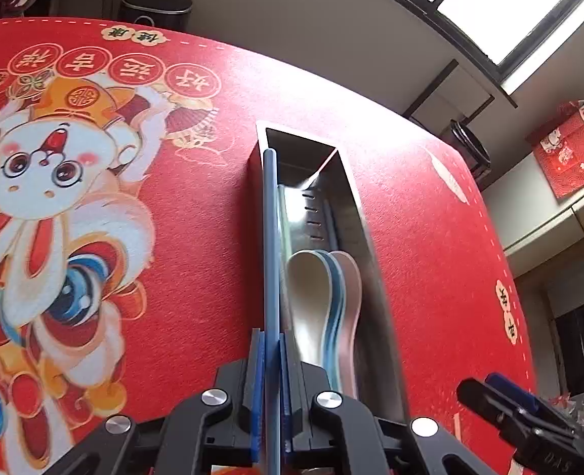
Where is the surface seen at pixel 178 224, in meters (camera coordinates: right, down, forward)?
(-0.087, -0.011, 0.229)

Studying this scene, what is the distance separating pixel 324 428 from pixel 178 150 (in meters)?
0.262

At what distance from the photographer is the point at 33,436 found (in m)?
0.106

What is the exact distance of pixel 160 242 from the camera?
0.215 metres

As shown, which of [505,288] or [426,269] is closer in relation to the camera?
[426,269]

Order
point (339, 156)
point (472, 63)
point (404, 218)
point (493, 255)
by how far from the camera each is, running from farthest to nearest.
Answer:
point (472, 63) > point (493, 255) > point (404, 218) > point (339, 156)

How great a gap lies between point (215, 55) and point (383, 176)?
29.3 centimetres

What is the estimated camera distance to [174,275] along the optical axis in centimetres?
20.7

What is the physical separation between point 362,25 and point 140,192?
3.854 feet

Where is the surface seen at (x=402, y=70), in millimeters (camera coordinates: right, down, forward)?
(493, -740, 1176)

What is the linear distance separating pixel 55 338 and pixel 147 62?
33.2 centimetres

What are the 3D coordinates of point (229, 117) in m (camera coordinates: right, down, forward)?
(-0.067, -0.134, 0.322)

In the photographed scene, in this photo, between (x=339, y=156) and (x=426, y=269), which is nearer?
(x=339, y=156)

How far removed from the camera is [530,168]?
141.0cm

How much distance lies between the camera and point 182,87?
1.037 ft

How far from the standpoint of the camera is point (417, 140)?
54.9cm

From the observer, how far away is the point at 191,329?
19.4 cm

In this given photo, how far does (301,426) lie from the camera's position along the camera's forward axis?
69mm

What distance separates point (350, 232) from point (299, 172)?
3.58 inches

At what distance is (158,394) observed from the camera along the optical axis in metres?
0.162

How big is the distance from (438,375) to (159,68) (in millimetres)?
473

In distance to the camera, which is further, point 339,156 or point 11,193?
point 339,156

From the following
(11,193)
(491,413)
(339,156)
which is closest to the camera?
(491,413)
